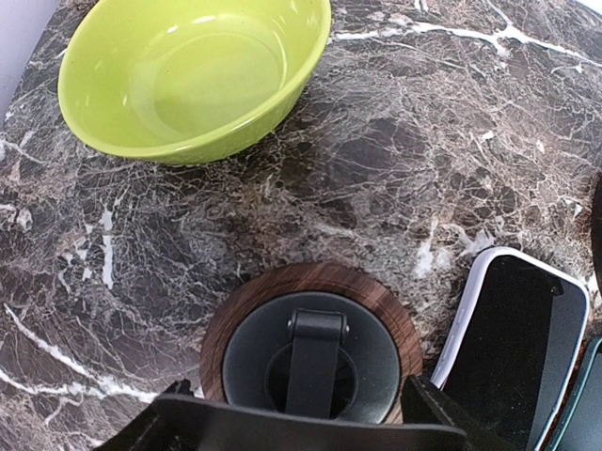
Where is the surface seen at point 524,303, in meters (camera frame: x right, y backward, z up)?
(0.102, -0.115, -0.034)

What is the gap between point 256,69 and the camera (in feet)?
0.460

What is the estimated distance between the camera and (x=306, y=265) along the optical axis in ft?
0.429

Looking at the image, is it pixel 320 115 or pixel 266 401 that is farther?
pixel 320 115

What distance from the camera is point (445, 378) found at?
0.111 meters

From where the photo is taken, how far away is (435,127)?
142mm

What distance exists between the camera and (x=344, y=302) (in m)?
0.120

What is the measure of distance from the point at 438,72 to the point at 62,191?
21.6 centimetres

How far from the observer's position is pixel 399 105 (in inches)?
5.69

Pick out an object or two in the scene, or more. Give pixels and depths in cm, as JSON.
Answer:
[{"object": "lime green bowl", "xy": [193, 75], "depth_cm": 14.1}]

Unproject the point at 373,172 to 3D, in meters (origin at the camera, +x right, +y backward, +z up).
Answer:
(0.036, -0.139, 0.024)

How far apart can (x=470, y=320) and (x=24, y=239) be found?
0.235 meters

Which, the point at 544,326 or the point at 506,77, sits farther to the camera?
the point at 506,77

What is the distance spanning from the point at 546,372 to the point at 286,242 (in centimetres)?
14.0

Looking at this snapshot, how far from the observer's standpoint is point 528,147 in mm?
138

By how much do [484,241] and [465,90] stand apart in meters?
0.080

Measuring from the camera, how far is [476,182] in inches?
5.36
